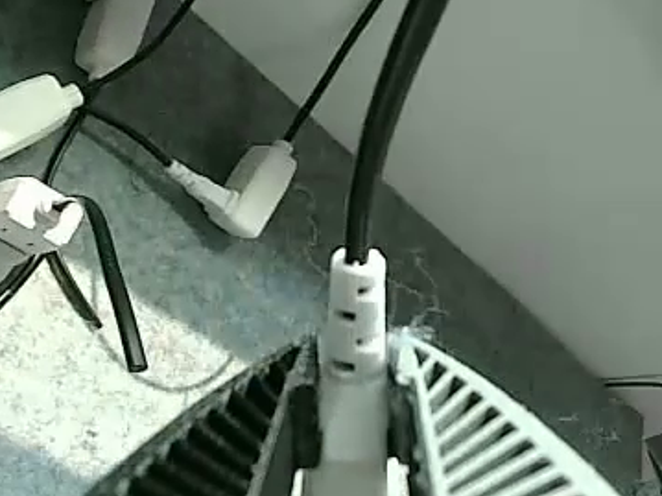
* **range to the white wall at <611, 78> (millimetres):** 433
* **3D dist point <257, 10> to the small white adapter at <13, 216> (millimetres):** 194
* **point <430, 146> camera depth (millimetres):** 523
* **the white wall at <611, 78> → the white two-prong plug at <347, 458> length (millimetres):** 364
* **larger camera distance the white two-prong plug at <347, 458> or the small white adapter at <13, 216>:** small white adapter
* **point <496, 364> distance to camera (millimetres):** 622
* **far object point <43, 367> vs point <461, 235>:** point <461, 235>
